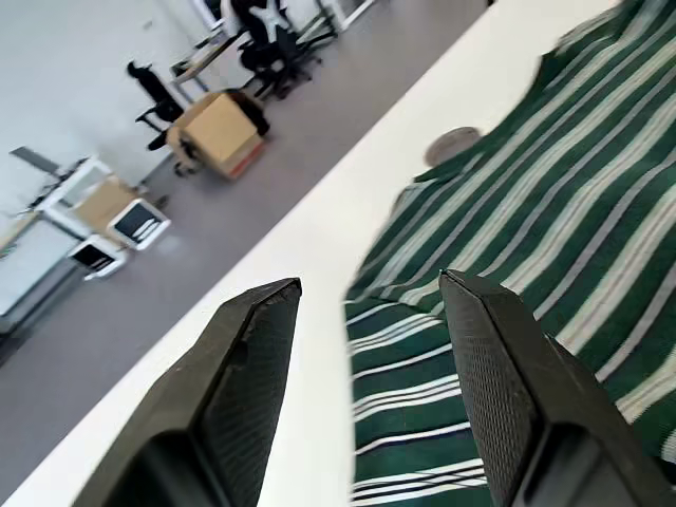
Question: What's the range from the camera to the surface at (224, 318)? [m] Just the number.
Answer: 0.070

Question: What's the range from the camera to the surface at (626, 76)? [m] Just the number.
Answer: 0.270

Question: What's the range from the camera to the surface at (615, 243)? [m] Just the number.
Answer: 0.190

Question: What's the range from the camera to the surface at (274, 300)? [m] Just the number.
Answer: 0.080

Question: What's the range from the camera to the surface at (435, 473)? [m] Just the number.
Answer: 0.174

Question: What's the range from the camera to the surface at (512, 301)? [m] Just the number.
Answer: 0.070

